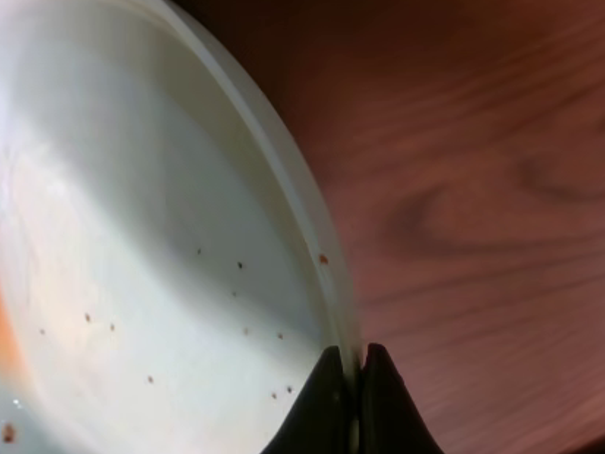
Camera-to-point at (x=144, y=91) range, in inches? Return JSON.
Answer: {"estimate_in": 4.9}
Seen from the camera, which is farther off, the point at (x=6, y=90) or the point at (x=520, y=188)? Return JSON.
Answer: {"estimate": "point at (x=520, y=188)"}
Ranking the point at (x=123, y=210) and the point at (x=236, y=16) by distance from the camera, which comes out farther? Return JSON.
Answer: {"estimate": "point at (x=236, y=16)"}
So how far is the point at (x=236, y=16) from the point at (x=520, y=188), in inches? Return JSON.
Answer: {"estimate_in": 6.8}
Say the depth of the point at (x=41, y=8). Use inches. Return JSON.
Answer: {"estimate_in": 5.0}
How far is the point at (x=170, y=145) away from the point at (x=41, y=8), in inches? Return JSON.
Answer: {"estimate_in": 1.9}
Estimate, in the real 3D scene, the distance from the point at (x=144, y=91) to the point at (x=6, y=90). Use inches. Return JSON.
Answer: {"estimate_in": 2.0}
